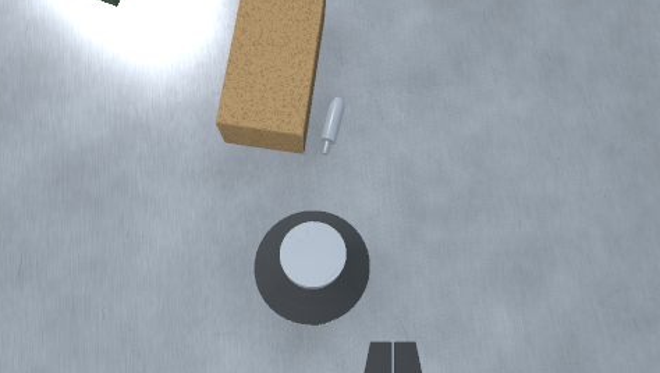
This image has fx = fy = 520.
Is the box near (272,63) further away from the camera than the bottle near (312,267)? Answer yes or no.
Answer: yes
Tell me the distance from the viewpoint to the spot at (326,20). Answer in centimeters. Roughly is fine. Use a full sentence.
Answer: By my estimate, the spot at (326,20) is 45 cm from the camera.
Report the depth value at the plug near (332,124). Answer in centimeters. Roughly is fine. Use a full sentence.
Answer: The distance from the camera to the plug near (332,124) is 41 cm.
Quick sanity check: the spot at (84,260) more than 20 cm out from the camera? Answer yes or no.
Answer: yes
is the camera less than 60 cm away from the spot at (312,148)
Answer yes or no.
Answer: yes
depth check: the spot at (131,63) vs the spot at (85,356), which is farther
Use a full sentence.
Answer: Measured from the camera, the farther of the spot at (131,63) and the spot at (85,356) is the spot at (131,63).
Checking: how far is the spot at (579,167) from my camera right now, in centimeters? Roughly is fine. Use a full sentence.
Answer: By my estimate, the spot at (579,167) is 42 cm from the camera.
